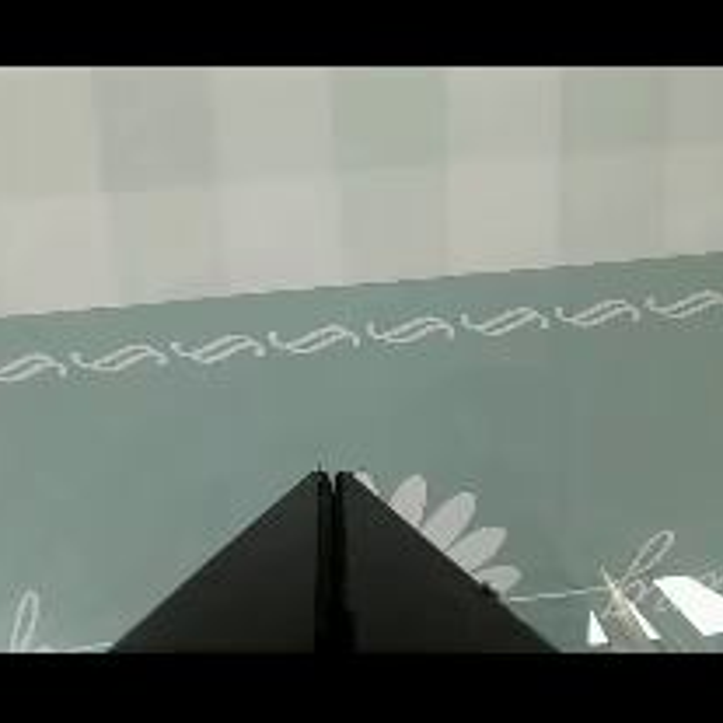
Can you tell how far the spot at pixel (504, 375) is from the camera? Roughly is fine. 0.32 meters.
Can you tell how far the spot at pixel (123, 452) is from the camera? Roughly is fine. 0.31 meters.
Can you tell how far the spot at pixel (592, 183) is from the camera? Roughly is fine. 0.31 meters.
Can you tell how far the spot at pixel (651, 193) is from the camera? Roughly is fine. 0.31 meters.
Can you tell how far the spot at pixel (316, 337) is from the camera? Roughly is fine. 0.31 meters.
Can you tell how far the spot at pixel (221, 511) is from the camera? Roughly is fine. 0.32 meters.
